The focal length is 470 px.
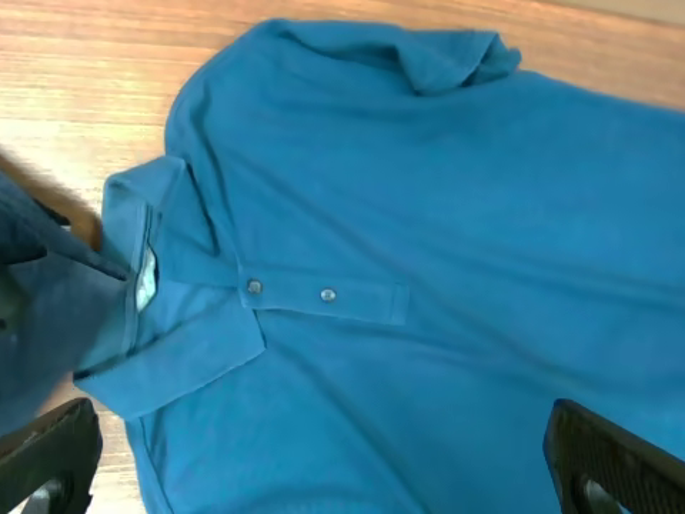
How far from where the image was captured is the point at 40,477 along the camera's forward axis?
0.07 meters

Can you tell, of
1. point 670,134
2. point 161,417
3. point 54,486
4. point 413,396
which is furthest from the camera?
point 670,134

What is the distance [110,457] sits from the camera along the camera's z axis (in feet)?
1.11

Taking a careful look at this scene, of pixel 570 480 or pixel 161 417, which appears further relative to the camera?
pixel 161 417

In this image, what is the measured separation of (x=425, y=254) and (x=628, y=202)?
0.22m

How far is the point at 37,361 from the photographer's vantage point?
0.967 feet

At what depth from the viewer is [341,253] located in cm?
39.6

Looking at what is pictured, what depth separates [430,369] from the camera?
398mm

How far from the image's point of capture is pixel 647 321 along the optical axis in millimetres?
451

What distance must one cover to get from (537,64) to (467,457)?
380 millimetres

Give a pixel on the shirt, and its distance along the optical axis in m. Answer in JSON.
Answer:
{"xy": [468, 230], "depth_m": 0.424}

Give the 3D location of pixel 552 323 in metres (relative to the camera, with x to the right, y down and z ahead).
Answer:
(0.193, 0.061, 0.429)

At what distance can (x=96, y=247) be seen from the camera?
357mm

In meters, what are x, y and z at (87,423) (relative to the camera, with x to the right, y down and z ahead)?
(-0.051, 0.033, 0.090)

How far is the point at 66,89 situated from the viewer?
368 millimetres

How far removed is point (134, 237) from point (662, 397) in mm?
497

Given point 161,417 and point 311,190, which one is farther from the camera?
point 311,190

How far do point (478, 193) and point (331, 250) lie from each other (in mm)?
149
